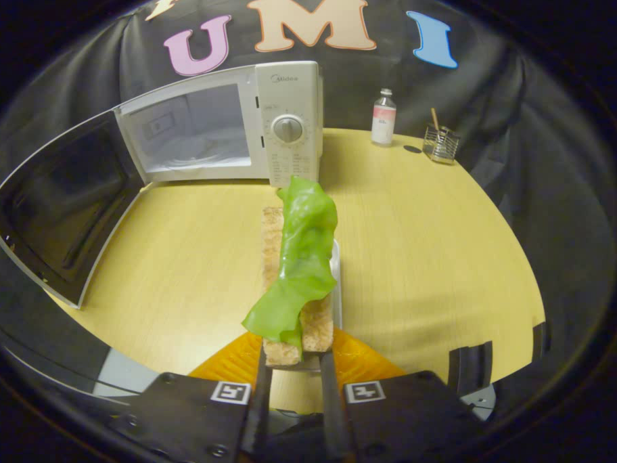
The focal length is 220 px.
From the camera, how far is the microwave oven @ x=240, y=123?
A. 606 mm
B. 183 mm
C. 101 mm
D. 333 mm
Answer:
D.
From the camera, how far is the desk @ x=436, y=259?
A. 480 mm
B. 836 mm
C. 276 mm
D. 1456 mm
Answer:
C.
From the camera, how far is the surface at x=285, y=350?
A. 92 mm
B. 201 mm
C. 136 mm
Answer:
A.
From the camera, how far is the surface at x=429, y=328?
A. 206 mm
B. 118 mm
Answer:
A.
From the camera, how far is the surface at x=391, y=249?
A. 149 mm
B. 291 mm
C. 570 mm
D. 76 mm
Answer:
B.
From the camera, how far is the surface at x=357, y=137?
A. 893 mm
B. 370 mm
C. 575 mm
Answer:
C.
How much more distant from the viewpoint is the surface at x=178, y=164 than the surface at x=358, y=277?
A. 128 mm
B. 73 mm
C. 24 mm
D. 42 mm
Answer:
A.
